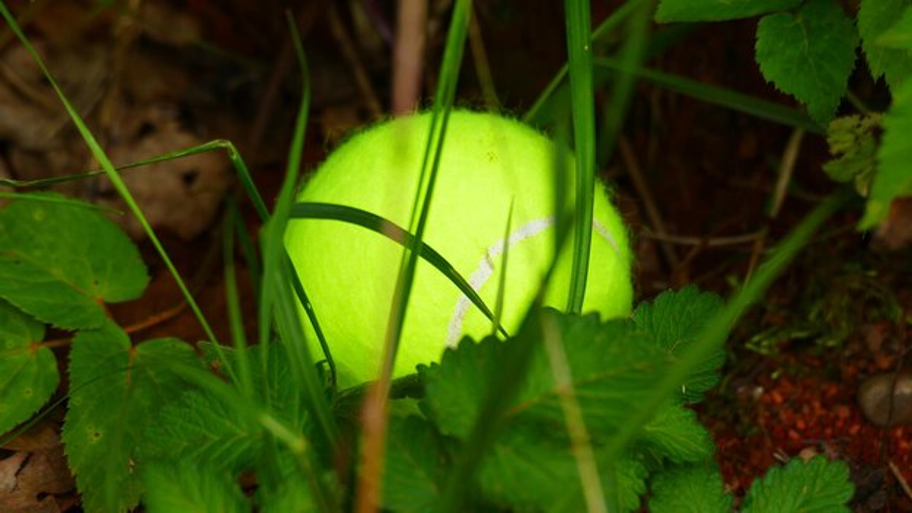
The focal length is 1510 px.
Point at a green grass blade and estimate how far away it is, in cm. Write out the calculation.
Pixel: (283, 273)
Opposite edges: (289, 19), (327, 445)
Size in pixels = √((327 - 289)² + (445 - 19)²) = 428 px
Actual size ≈ 6.9 cm
Distance = focal length · actual size / size in pixels = 1510 · 6.9 / 428 = 24.3 cm
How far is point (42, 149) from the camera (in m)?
0.407
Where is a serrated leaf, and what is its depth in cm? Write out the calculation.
Pixel: (592, 370)
Opposite edges: (426, 391), (665, 362)
Size in pixels = √((665 - 426)² + (391 - 362)²) = 241 px
Actual size ≈ 3.7 cm
Distance = focal length · actual size / size in pixels = 1510 · 3.7 / 241 = 23.2 cm
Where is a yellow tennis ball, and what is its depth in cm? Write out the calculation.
Pixel: (452, 230)
Opposite edges: (297, 268), (609, 204)
Size in pixels = √((609 - 297)² + (268 - 204)²) = 318 px
Actual size ≈ 6.4 cm
Distance = focal length · actual size / size in pixels = 1510 · 6.4 / 318 = 30.4 cm
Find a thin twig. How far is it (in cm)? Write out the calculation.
Pixel: (778, 194)
Opposite edges: (745, 280), (800, 128)
Size in pixels = √((800 - 745)² + (280 - 128)²) = 162 px
Actual size ≈ 3.9 cm
Distance = focal length · actual size / size in pixels = 1510 · 3.9 / 162 = 36.4 cm
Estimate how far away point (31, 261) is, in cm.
30.4
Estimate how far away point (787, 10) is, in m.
0.289
